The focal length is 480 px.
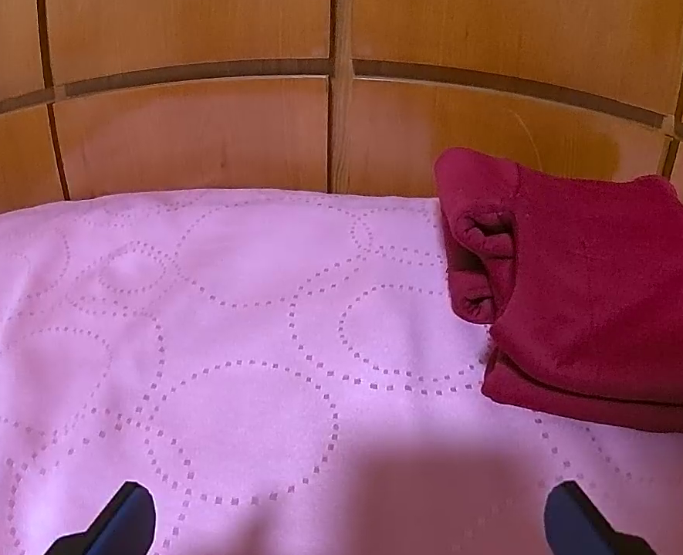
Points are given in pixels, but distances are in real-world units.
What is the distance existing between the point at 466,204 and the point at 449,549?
202 mm

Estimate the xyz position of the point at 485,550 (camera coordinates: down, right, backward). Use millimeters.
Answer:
(109, 59, -164)

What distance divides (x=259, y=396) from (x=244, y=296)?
95 mm

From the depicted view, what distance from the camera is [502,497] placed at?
18.6 centimetres

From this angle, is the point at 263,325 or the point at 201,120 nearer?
the point at 263,325

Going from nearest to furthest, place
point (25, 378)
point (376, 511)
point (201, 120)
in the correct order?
point (376, 511) < point (25, 378) < point (201, 120)

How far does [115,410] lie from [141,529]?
154 millimetres

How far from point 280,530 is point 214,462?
0.158 feet

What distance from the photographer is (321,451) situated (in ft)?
0.69

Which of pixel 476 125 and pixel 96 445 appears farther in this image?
pixel 476 125

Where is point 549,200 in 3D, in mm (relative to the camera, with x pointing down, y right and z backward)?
(-63, 157, -337)

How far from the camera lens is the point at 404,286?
0.33 meters

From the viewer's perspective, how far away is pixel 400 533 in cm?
17.3

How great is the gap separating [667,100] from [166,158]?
60.3 centimetres

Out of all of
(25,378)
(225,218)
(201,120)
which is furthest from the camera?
(201,120)

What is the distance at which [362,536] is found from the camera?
171 mm

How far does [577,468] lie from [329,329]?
16.3 centimetres

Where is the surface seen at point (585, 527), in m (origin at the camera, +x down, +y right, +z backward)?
(0.050, 0.051, -0.079)

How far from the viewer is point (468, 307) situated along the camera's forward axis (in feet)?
0.99

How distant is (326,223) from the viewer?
1.383ft

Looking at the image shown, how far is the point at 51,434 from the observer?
0.21 metres

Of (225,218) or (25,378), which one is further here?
(225,218)

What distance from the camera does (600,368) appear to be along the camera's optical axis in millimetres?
214
